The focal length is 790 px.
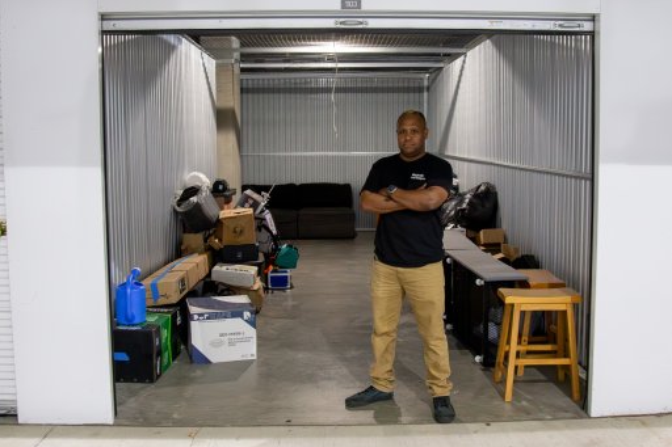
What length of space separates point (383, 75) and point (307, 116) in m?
1.66

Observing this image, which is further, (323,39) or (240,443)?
(323,39)

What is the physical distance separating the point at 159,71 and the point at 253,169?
774 centimetres

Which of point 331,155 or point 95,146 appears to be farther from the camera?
point 331,155

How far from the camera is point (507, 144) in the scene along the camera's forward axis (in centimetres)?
792

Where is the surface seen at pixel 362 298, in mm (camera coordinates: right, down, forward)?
(290, 806, 8545)

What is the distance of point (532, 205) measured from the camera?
6877 mm

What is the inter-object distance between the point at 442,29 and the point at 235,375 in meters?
2.84

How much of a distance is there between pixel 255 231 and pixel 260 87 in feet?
23.0

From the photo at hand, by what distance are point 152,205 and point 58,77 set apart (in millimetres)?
2546

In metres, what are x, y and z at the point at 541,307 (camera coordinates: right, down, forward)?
(1.28, 0.52, 4.91)

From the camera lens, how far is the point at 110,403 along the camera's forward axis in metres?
4.59

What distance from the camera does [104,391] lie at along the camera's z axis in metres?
4.56

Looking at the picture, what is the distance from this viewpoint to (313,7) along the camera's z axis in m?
4.37

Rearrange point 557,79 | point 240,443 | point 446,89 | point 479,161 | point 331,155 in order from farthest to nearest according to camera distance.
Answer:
point 331,155, point 446,89, point 479,161, point 557,79, point 240,443

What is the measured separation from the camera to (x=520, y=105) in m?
7.38

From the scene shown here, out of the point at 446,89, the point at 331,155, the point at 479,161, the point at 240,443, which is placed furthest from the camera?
the point at 331,155

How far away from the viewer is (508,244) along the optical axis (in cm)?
769

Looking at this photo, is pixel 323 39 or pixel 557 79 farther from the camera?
pixel 323 39

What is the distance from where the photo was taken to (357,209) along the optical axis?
15.0 metres

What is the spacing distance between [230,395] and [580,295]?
96.6 inches

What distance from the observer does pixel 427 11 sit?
4390mm

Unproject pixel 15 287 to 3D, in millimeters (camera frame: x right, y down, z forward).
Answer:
(-1818, 365, 4532)
